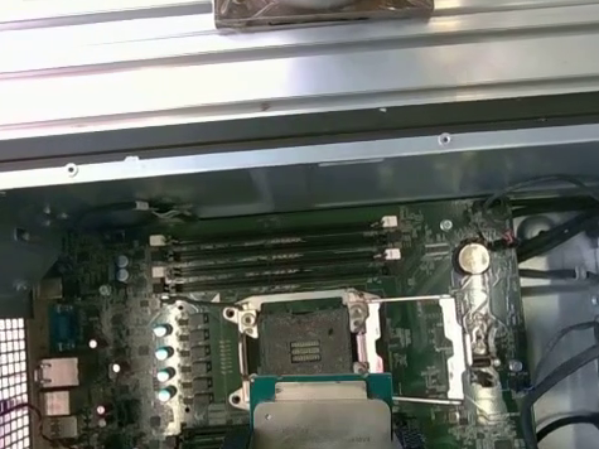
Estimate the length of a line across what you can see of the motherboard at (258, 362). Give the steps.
Actual span ≈ 30.1 cm
Endpoints: (40, 373), (525, 350)
Span in pixels = √((525 - 40)² + (373 - 350)²) = 486 px
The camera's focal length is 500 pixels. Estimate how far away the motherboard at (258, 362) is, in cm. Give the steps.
Distance from the camera = focal length · actual span / span in pixels = 500 · 30.1 / 486 = 31.0 cm
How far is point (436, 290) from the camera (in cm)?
32.5
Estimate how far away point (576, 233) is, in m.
0.33
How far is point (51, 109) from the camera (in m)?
0.36
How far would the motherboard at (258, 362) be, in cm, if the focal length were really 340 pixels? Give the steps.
Distance from the camera = focal length · actual span / span in pixels = 340 · 30.1 / 486 = 21.1 cm
